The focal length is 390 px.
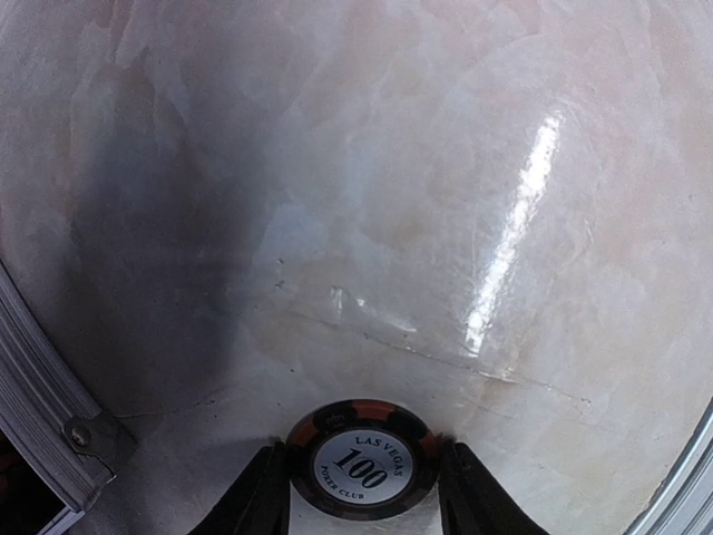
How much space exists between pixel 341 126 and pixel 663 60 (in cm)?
9.4

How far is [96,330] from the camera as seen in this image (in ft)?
0.300

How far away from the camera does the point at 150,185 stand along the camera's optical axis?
8.5 centimetres

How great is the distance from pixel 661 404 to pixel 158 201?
15.4 centimetres

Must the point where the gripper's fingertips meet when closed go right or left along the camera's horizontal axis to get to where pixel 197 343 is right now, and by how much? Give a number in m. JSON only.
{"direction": "left", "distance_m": 0.041}

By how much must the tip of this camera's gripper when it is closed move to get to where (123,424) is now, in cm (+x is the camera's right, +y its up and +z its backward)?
(-7.1, 0.5, -0.2)

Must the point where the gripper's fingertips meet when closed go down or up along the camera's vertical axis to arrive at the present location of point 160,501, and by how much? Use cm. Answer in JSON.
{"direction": "down", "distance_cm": 2.4}

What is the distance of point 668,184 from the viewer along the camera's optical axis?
0.082 m

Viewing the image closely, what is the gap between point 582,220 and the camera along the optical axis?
8.4 centimetres

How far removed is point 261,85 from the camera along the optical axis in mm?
81

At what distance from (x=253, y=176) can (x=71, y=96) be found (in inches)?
2.41

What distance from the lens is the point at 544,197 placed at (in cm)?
8.4

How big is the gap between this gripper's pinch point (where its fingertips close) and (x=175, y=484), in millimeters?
59

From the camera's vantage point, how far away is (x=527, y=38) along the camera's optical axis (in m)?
0.077

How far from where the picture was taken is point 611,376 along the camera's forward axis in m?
0.091

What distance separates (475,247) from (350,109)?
4.1 centimetres

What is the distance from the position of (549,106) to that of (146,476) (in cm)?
15.3

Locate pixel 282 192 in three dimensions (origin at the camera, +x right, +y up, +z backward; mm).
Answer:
(-17, 17, -85)

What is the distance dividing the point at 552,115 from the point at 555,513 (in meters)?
0.118

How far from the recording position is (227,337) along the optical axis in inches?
3.56

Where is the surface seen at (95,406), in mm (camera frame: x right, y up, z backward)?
(-76, -40, -91)

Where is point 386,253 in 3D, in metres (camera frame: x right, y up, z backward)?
(0.006, 0.003, -0.087)
